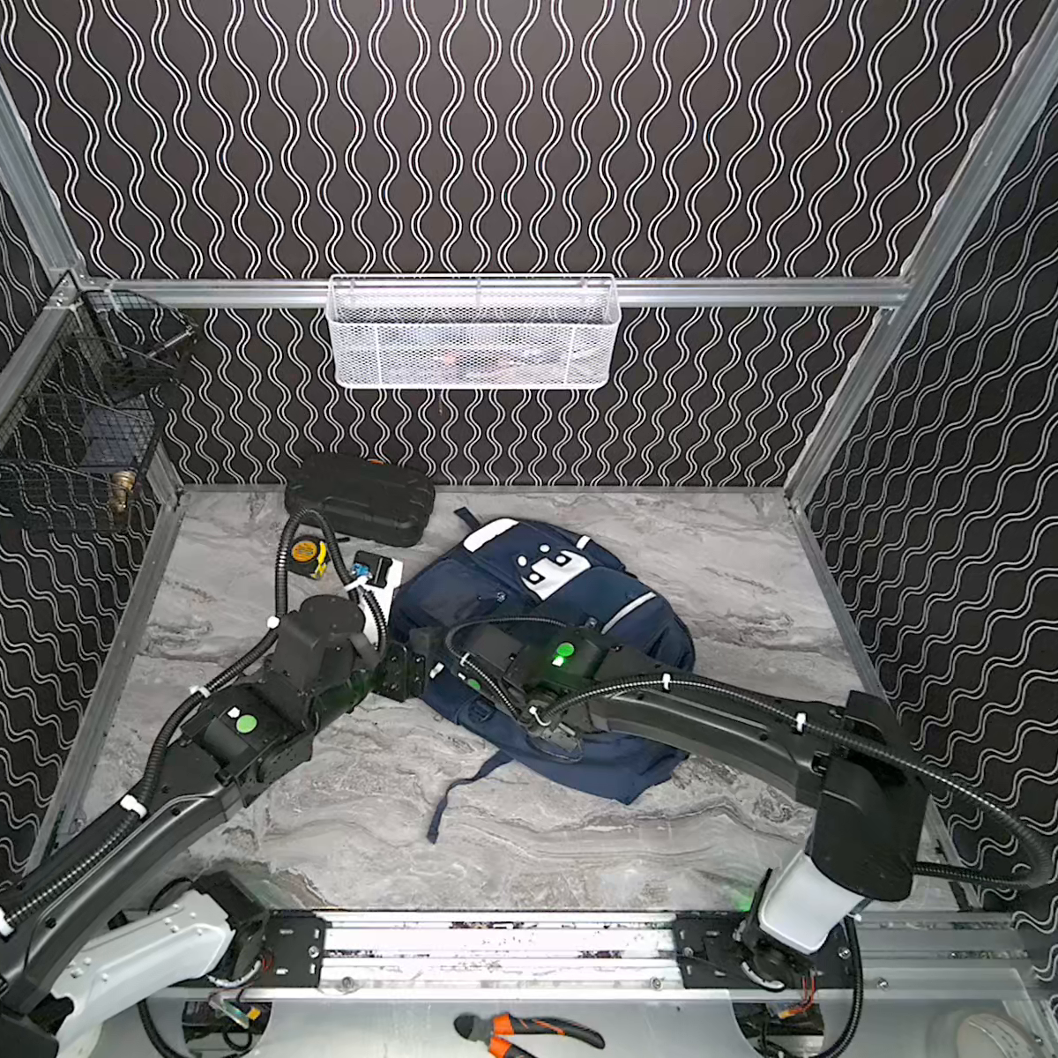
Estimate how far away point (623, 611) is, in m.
0.882
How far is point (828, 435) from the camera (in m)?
1.127
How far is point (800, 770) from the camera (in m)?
0.458
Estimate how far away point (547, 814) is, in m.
0.865
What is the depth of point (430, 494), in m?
1.149
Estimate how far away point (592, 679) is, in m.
0.552
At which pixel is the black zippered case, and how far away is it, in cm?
(391, 502), 112.6 cm
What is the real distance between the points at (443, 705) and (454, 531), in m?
0.373
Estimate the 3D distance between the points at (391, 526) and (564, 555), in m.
0.292
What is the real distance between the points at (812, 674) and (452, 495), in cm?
65.9
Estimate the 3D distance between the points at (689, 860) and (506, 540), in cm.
50.8
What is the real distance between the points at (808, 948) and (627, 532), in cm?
68.9
